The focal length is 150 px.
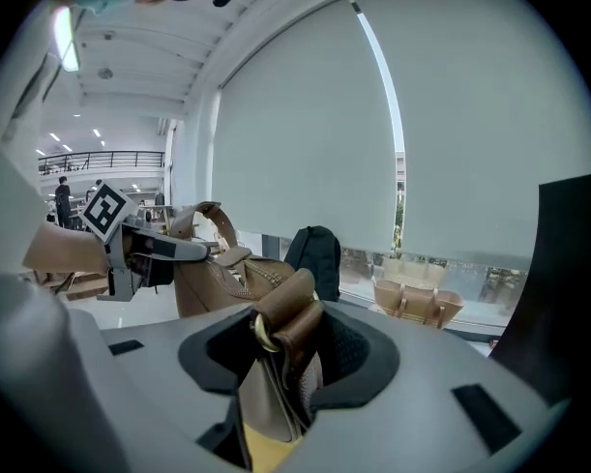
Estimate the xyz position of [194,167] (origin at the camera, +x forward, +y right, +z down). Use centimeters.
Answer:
(127.1, -108.3, -72.9)

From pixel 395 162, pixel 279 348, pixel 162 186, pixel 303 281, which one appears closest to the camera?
pixel 279 348

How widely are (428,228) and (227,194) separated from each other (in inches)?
55.66

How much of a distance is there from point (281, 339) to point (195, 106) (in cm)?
260.8

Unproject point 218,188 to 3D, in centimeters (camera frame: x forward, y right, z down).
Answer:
(132.8, -79.2, -49.0)

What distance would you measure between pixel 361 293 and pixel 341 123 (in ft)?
3.103

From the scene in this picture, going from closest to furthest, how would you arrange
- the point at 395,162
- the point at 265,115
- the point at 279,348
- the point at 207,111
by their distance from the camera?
1. the point at 279,348
2. the point at 395,162
3. the point at 265,115
4. the point at 207,111

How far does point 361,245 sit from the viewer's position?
0.641 m

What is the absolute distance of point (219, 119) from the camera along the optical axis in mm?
1219

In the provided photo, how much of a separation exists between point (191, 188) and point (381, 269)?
1.992 m

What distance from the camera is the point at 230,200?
1210 mm

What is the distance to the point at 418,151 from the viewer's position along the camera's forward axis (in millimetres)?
387

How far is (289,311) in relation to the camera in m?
0.086

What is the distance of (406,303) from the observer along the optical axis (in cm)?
44.0

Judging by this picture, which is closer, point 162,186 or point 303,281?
point 303,281

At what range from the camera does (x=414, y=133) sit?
37.6 cm

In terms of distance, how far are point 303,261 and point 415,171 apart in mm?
593

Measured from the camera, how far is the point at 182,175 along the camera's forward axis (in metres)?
1.725

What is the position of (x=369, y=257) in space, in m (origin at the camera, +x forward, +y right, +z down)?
(0.822, 0.443, 0.131)

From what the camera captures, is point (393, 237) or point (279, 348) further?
point (393, 237)

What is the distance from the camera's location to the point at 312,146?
678 mm

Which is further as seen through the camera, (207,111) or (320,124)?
(207,111)

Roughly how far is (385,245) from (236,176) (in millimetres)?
1170
